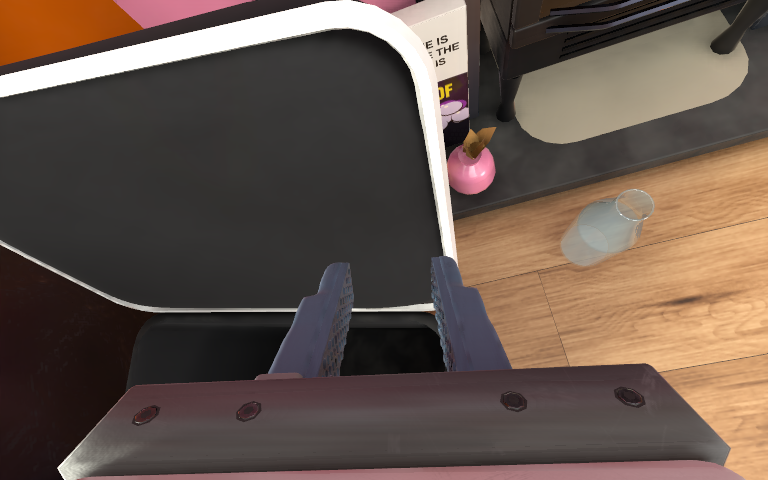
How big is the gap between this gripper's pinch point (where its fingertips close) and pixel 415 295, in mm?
125

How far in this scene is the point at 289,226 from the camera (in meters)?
0.21

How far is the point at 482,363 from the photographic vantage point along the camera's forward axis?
3.62 inches

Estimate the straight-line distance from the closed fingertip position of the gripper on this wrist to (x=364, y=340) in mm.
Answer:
509

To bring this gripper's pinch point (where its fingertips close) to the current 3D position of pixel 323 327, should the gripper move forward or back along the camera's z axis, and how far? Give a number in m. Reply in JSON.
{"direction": "back", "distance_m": 0.049}

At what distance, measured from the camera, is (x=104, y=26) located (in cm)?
56.5

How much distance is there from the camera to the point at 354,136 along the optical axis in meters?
0.15

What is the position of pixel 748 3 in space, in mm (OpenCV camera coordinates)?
(533, -346, 514)

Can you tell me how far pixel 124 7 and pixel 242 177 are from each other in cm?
32.6

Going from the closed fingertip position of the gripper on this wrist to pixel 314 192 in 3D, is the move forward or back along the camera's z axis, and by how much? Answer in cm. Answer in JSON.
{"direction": "forward", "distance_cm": 2.4}

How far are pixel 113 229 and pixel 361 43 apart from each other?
21.5 cm

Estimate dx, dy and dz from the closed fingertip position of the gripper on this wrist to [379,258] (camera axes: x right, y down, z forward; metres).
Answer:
(-0.007, -0.005, 0.075)

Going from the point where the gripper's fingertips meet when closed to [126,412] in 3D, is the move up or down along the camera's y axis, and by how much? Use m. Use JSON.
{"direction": "down", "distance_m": 0.017}

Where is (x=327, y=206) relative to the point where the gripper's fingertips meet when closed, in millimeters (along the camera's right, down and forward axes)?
(-35, -37, 33)

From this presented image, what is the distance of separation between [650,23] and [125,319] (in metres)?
0.91

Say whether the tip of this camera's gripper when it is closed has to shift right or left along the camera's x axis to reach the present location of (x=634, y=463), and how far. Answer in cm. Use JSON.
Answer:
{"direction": "right", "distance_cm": 3.5}

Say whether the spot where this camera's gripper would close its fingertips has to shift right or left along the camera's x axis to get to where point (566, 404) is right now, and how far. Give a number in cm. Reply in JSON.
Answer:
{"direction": "right", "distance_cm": 3.0}

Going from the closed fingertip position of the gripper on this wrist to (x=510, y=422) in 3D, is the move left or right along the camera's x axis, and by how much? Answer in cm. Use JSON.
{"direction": "right", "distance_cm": 1.9}

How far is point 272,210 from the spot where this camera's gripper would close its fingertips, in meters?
0.09

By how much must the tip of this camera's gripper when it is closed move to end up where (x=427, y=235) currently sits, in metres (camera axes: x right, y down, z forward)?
(0.023, -0.021, 0.054)
